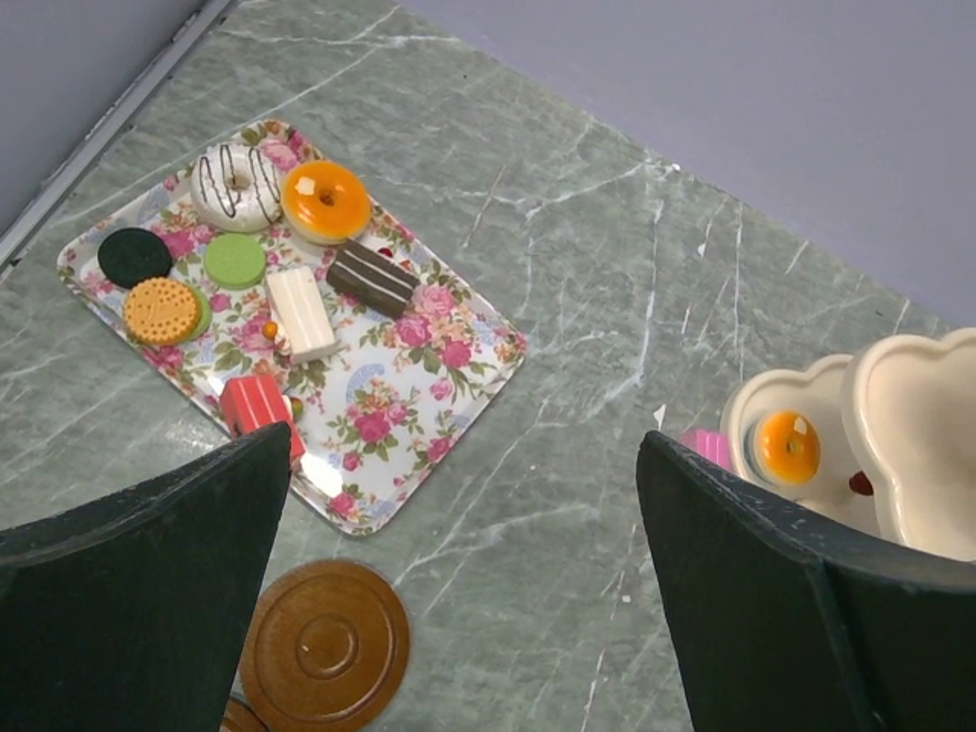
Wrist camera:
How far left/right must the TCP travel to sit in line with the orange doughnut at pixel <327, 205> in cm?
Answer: Left by 12.6 centimeters
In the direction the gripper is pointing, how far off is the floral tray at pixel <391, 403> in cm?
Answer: Approx. 19.2 centimeters
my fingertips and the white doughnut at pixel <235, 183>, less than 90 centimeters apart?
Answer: Yep
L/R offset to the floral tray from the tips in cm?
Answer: Left by 7.0 centimeters
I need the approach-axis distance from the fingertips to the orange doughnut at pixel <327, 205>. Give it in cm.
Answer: Approx. 32.4 centimeters
